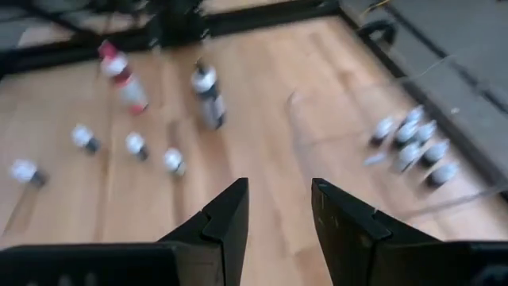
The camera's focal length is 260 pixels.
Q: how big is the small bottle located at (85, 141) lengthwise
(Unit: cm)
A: Roughly 4.5 cm.
